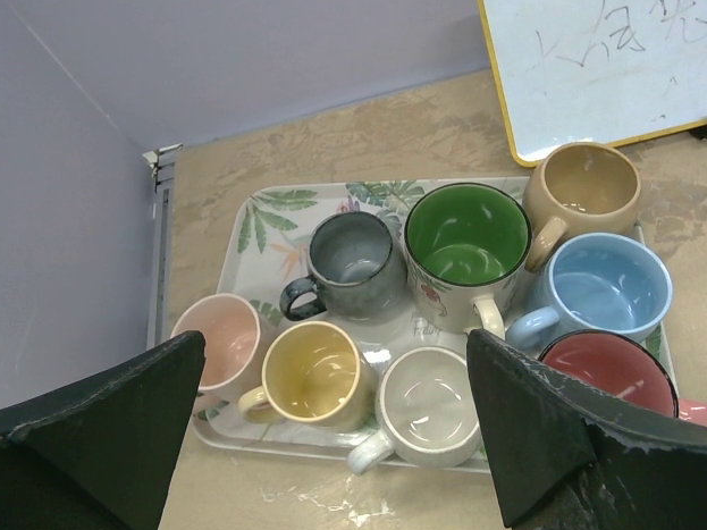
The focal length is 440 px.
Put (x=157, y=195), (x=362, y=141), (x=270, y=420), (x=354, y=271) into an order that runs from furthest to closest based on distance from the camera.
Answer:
(x=157, y=195) → (x=362, y=141) → (x=354, y=271) → (x=270, y=420)

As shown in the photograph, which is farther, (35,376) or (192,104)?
(192,104)

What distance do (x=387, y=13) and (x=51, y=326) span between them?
1.667 feet

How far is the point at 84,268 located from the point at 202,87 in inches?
11.04

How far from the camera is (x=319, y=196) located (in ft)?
1.808

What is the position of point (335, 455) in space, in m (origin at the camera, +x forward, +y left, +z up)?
(0.407, 0.017, -0.176)

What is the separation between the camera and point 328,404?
418mm

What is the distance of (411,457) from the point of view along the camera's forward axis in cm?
33.0

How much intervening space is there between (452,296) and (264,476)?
0.802 ft

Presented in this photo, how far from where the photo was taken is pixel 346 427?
386 mm

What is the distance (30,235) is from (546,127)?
1.772ft

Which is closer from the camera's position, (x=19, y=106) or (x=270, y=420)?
(x=270, y=420)

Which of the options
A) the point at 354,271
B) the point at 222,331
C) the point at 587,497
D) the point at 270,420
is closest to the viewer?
the point at 587,497

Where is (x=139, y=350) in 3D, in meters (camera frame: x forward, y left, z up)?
(0.533, 0.259, -0.103)

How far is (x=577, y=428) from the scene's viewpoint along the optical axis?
7.5 centimetres

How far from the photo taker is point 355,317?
42.9cm

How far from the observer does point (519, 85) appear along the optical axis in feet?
1.580

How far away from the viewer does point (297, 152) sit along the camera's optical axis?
602mm

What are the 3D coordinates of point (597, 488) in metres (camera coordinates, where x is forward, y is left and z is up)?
(0.069, -0.039, -0.035)

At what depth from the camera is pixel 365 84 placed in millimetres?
625

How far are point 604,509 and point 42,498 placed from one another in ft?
0.294

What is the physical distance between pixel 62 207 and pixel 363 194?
13.04 inches

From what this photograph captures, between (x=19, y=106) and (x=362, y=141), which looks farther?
(x=362, y=141)
